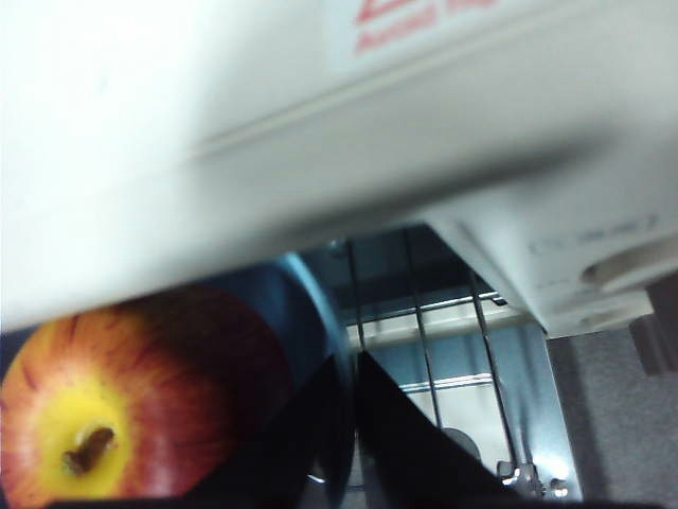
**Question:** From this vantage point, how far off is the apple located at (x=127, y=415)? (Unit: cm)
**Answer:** Maybe 10.7 centimetres.

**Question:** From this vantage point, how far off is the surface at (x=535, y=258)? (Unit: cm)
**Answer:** Maybe 6.2 centimetres.

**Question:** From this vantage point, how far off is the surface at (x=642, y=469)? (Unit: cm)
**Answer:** Maybe 19.2 centimetres.

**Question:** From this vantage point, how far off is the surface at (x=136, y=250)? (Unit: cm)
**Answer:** Maybe 4.7 centimetres.

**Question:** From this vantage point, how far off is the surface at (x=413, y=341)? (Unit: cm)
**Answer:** Maybe 20.6 centimetres.

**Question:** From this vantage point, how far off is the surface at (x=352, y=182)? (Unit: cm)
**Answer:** Maybe 4.0 centimetres.

